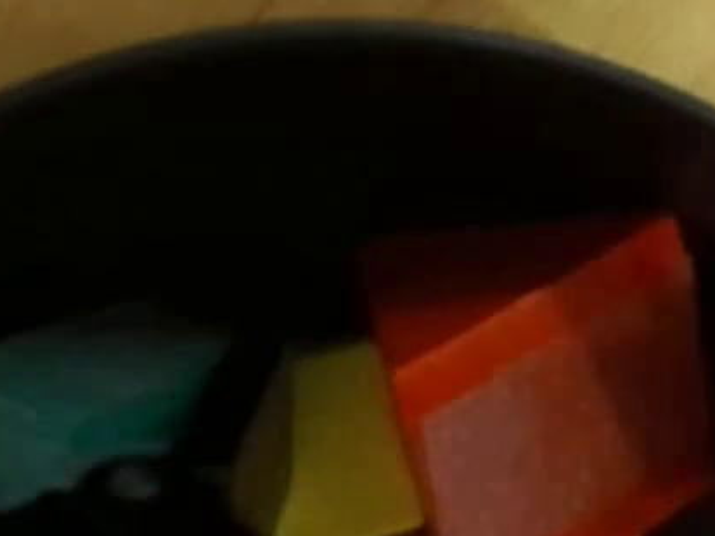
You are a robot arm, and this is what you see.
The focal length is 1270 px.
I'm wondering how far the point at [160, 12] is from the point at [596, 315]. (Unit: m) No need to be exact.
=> 0.08
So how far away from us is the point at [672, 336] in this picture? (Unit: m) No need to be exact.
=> 0.16
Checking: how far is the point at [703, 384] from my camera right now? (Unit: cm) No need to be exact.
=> 16
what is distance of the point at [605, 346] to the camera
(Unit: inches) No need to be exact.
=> 6
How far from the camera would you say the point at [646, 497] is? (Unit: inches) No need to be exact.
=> 6
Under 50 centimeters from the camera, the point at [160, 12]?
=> yes
